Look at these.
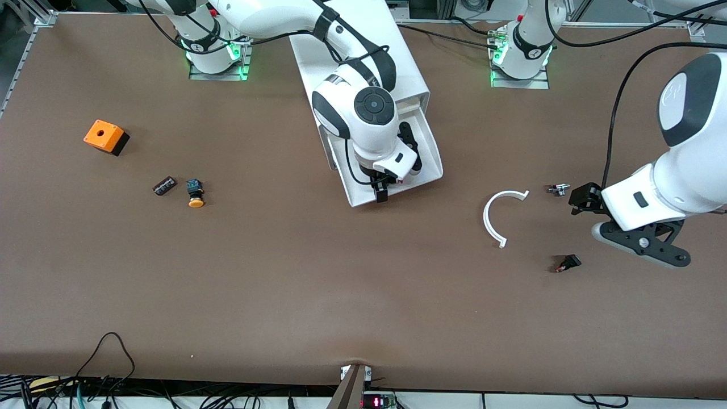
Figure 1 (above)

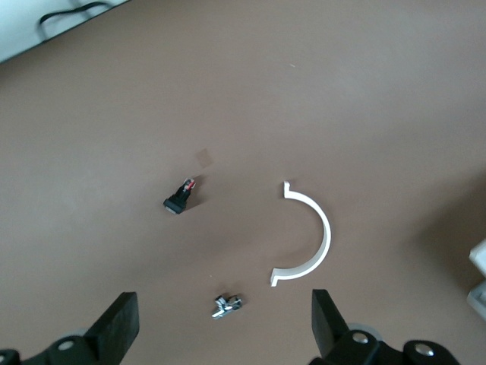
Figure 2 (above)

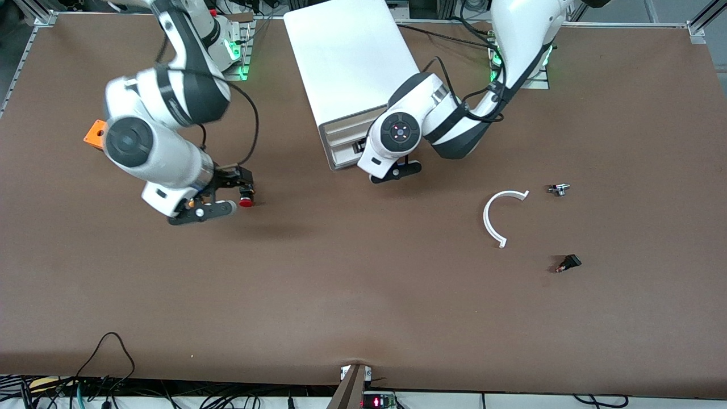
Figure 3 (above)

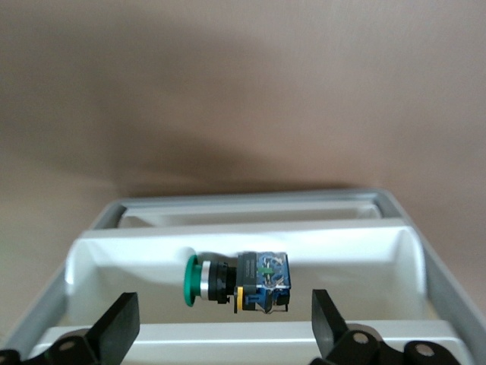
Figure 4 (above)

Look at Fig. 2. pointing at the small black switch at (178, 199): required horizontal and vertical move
Slide 102mm to the left and 10mm up.
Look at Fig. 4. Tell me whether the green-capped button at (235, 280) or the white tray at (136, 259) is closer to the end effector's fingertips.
That would be the green-capped button.
